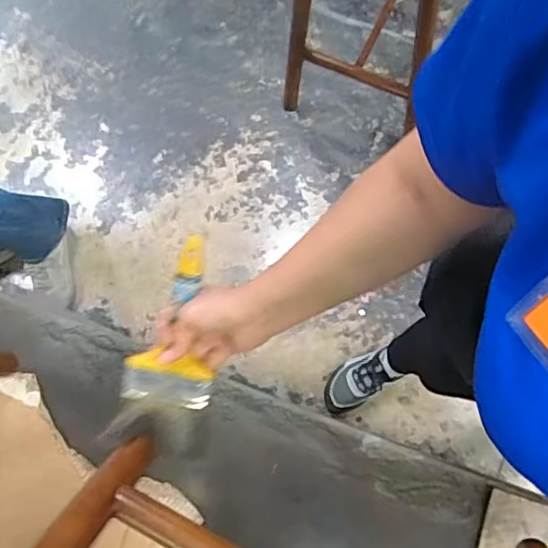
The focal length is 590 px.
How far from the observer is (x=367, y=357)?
1.366 m

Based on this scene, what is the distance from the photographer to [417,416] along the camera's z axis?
4.579 ft

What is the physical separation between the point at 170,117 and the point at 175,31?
0.908ft

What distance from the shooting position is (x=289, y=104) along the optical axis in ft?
5.099

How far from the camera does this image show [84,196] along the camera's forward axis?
5.274 ft

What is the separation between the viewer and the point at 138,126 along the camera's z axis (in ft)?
5.381

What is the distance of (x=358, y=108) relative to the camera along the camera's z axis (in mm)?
1584

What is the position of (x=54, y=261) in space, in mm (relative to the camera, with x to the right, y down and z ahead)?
(-528, -32, 1475)

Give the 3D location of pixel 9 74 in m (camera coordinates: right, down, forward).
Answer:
(-0.745, -0.565, 1.700)

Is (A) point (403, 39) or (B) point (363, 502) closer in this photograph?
(B) point (363, 502)

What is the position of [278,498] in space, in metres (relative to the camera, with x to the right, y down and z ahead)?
(0.009, 0.363, 0.988)

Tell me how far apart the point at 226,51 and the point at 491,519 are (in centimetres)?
134.8

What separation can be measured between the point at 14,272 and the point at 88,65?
0.627m

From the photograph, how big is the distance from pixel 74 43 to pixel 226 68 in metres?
0.461

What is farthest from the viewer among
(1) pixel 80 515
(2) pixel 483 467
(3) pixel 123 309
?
(3) pixel 123 309

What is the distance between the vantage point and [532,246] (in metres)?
0.261

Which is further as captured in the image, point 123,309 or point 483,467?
point 123,309

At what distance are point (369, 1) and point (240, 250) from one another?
815 mm

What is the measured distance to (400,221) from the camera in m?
0.474

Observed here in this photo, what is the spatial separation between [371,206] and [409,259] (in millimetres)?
63

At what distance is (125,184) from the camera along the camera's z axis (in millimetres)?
1604

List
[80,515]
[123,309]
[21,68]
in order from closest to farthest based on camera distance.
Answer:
[80,515], [123,309], [21,68]

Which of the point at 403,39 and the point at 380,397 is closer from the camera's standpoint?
the point at 380,397
